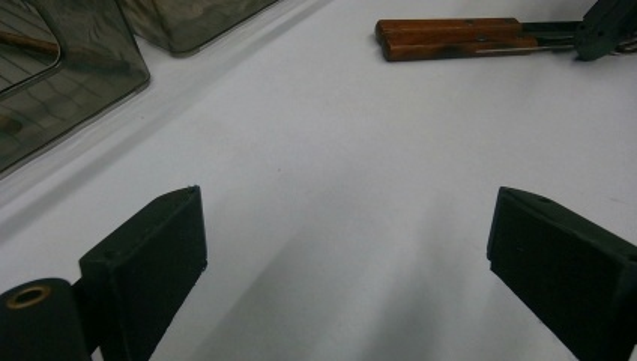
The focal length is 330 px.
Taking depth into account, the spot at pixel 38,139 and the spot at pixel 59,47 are 43mm apart.
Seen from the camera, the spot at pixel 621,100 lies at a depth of 188mm.
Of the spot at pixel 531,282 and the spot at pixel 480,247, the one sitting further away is the spot at pixel 480,247.
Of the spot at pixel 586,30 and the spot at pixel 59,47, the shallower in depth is the spot at pixel 59,47.
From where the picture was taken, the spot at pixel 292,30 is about 222mm away.
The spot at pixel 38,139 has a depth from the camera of 149mm.
